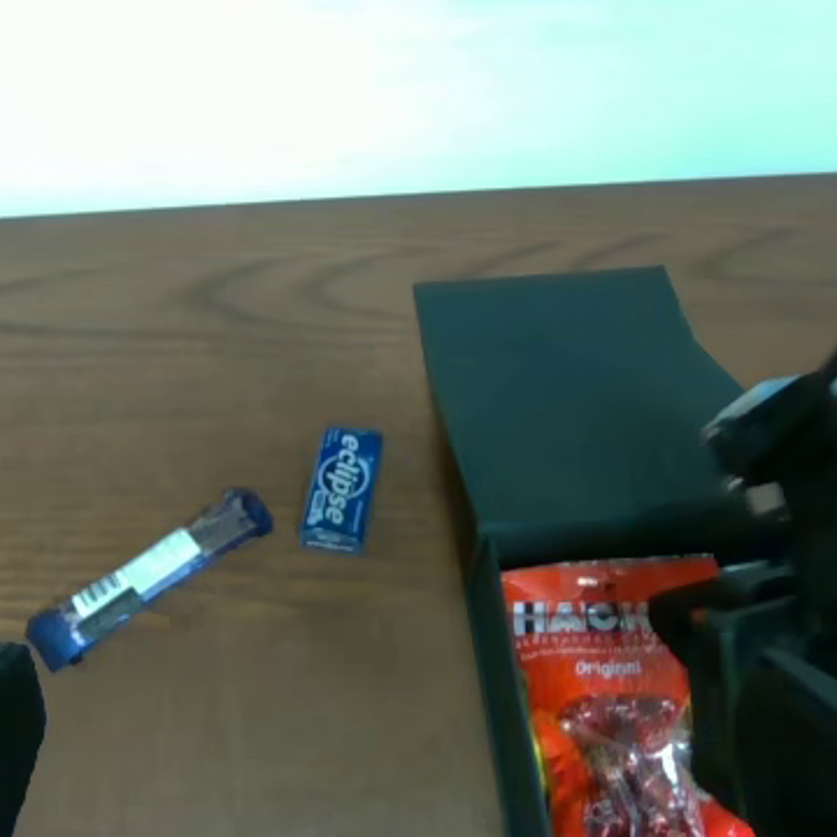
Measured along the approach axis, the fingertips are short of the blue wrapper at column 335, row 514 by 0.309m.
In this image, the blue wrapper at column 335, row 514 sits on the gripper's left.
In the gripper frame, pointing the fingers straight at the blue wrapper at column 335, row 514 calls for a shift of 0.027m to the left and 0.177m down.
